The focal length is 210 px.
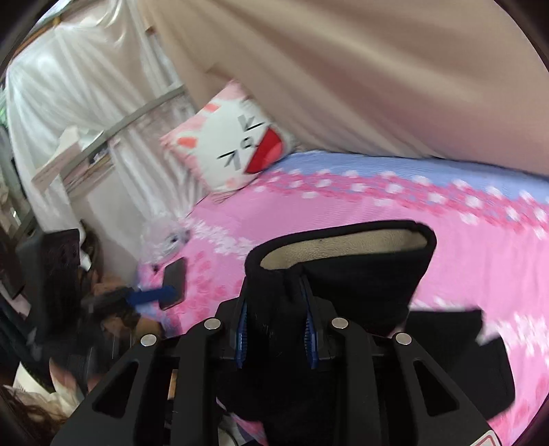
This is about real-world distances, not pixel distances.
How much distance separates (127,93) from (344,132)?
29.62 inches

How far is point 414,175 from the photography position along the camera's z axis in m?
0.408

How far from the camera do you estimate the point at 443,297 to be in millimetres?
209

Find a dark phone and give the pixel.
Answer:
(173,283)

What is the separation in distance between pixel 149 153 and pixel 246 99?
0.401 m

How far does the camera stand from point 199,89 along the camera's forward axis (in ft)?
2.105

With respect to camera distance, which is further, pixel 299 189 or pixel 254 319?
pixel 299 189

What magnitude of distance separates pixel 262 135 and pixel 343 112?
295 millimetres

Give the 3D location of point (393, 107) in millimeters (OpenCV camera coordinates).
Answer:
(247, -258, 337)

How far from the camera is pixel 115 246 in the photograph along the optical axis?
61.7cm

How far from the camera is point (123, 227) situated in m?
0.631

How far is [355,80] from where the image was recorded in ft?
1.107

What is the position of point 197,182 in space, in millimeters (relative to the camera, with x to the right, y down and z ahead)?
(-316, -195, 806)

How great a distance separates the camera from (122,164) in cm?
57.6

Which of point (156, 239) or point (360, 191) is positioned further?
point (156, 239)

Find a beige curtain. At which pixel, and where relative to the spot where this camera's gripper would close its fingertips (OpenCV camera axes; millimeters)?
(343,69), offset (140, -370, 199)

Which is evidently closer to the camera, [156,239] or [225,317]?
[225,317]

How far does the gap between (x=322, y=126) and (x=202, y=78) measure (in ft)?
1.655

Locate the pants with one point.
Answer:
(360, 274)

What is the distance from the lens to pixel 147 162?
64.4 centimetres
